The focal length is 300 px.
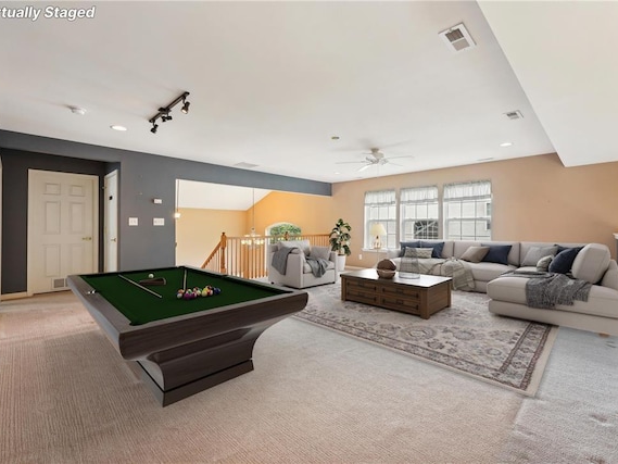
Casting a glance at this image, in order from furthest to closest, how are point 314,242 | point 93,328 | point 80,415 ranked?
1. point 314,242
2. point 93,328
3. point 80,415

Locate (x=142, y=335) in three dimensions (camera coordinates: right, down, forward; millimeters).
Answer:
(-773, 481, 1440)

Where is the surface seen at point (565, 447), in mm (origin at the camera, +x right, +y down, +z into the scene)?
(1362, 1142, 1585)

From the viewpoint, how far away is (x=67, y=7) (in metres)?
1.92

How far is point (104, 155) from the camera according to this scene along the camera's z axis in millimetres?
5130

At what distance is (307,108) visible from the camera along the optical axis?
3.39 meters

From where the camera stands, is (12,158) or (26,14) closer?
(26,14)

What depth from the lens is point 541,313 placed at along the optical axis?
3.48m

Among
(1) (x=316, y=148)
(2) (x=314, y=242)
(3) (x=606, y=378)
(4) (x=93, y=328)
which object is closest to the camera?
(3) (x=606, y=378)

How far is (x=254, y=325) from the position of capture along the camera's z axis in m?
1.97

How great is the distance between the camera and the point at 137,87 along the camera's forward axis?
292cm

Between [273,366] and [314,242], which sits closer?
[273,366]

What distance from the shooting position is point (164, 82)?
2.79 metres

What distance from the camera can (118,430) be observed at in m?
1.78

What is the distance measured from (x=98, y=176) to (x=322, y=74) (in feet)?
17.4

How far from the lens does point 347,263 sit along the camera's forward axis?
8.79 metres

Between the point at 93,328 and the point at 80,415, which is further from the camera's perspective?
the point at 93,328

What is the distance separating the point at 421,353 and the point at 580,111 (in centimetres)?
268

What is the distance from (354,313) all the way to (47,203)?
558 centimetres

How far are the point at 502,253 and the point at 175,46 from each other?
227 inches

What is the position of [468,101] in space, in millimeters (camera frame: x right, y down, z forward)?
(1675, -1365, 3150)

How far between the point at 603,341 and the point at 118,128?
243 inches

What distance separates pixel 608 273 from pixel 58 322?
6.54 meters
